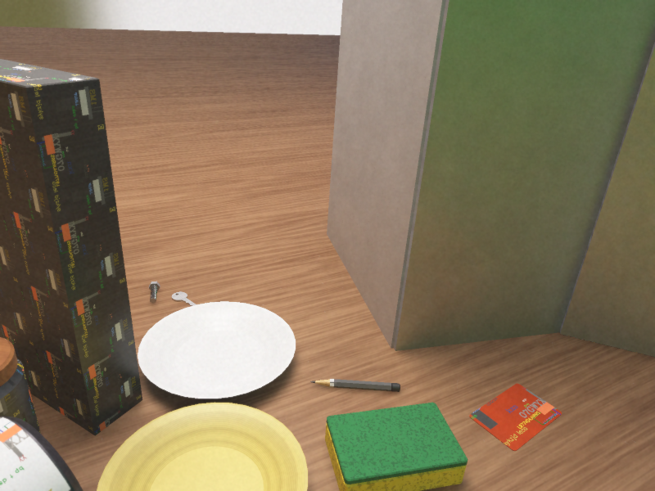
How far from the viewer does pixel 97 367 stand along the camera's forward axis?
435 mm

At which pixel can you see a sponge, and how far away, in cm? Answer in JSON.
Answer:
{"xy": [394, 449], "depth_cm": 42.6}

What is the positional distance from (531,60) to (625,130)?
0.482ft

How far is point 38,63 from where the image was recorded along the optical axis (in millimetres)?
2327

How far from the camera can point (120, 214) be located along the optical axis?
34.95 inches

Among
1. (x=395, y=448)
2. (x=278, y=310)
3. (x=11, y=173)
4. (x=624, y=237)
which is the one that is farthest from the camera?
(x=278, y=310)

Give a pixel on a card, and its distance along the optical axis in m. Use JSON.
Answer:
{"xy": [515, 416], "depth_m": 0.510}

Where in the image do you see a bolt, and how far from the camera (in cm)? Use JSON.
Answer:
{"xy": [154, 290], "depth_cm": 65.8}

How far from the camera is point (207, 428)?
0.46m

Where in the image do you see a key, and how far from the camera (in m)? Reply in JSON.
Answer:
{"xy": [182, 298], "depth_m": 0.659}

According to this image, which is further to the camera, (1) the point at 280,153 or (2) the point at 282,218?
(1) the point at 280,153

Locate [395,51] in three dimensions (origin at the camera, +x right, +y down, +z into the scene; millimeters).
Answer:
(72, -207, 536)

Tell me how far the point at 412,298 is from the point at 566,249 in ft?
0.63

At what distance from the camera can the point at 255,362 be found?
55.4 centimetres

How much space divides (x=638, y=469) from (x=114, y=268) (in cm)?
50.0

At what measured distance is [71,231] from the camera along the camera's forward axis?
0.38 metres

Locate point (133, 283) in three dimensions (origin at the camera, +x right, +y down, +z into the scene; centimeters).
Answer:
(-26.5, 5.2, 68.9)

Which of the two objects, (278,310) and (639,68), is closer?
(639,68)

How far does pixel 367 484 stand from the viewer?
0.40m

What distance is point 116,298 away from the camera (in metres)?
0.43

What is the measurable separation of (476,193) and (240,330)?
12.30 inches
